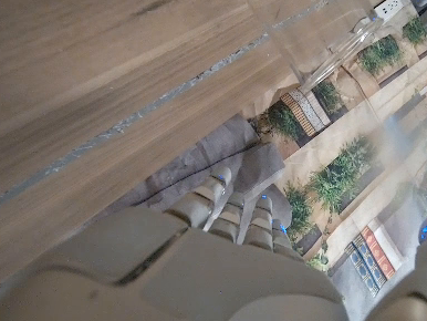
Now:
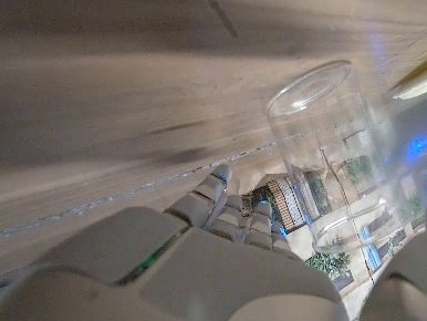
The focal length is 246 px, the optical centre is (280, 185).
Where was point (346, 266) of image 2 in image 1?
[375, 157]
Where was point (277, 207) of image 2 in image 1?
[295, 118]
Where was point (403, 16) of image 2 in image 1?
out of view
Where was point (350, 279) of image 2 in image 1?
[381, 169]
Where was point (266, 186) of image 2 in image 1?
[280, 101]
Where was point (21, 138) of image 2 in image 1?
[49, 19]
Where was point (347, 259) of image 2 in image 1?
[376, 151]
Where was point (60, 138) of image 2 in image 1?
[73, 20]
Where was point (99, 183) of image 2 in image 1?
[122, 88]
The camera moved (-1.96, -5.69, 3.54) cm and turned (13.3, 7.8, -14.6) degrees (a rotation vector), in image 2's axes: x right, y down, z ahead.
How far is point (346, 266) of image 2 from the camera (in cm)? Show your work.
Match in image 1: (375, 157)
Lens distortion: small, but non-square pixels can throw off triangulation
Depth by eye ≈ 67.6 cm
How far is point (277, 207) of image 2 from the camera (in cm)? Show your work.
Match in image 1: (295, 118)
Lens distortion: small, but non-square pixels can throw off triangulation
Depth by eye ≈ 59.5 cm
